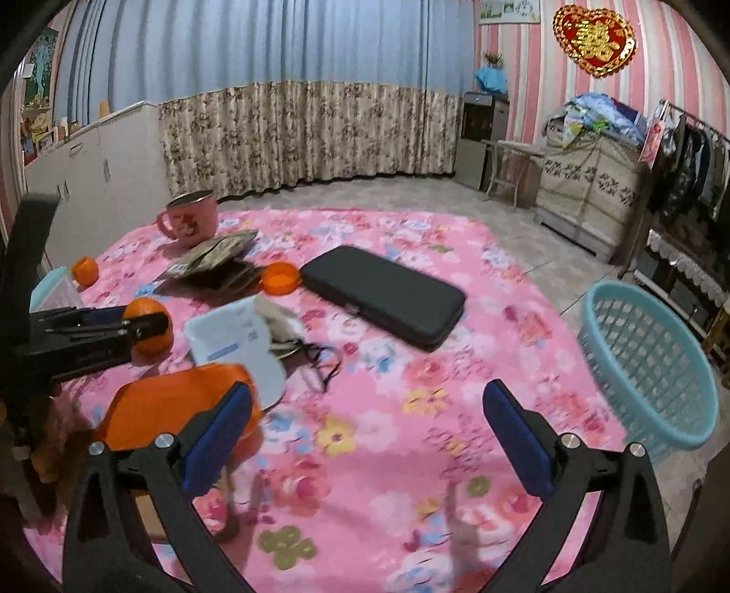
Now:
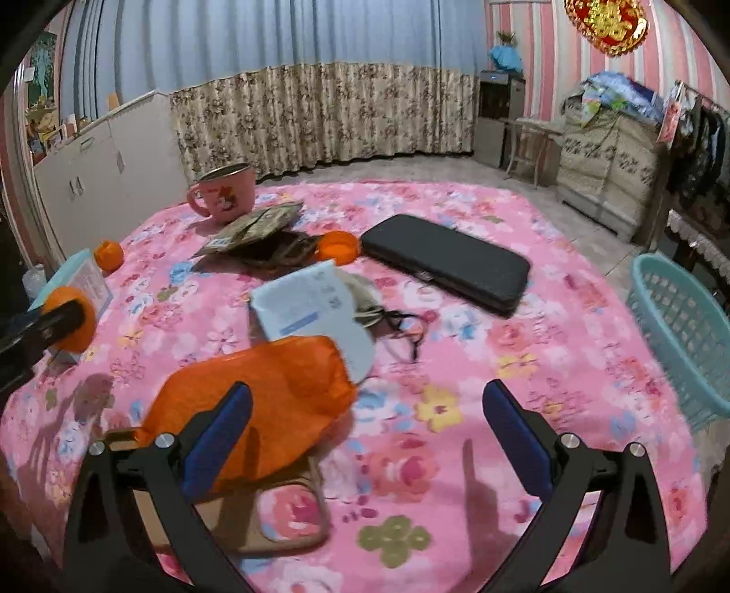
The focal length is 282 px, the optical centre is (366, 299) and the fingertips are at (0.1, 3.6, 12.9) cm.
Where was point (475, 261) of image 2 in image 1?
[404, 295]
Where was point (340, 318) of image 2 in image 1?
[255, 349]
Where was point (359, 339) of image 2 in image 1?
[272, 368]
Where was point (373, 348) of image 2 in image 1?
[286, 377]
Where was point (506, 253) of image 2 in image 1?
[441, 286]
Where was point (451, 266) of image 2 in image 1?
[379, 300]
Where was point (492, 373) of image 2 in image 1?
[397, 408]
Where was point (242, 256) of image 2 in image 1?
[195, 283]
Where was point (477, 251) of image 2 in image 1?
[409, 284]
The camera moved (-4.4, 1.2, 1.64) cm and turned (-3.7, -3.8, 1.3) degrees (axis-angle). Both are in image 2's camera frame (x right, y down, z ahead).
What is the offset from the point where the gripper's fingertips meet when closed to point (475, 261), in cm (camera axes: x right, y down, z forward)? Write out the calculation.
Same point in image 1: (404, 295)
Lens distortion: too large to triangulate
Depth: about 23.0 cm
Right of the camera: about 9.5 cm
Down from the camera: about -3.3 cm
From the fingertips = (right, down, depth) - fingertips = (9.5, -3.3, 23.0) - (0.1, 3.6, 12.9) = (9.4, -6.9, 10.1) cm
Is that point where the fingertips would close? no
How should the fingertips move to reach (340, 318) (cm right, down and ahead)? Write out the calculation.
Same point in image 1: (255, 349)
Lens distortion: too large to triangulate
Depth: about 16.0 cm
Right of the camera = (x - centre x) * depth / focal length = (340 - 366) * 16.0 / 282 = -1.5 cm
Down from the camera = (y - centre y) * depth / focal length = (318 - 299) * 16.0 / 282 = 1.1 cm
From the fingertips = (right, down, depth) - fingertips = (-1.5, 1.1, 16.0) - (0.1, 3.6, 12.9) = (-1.6, -2.5, 3.1) cm
Is that point where the fingertips would close? no
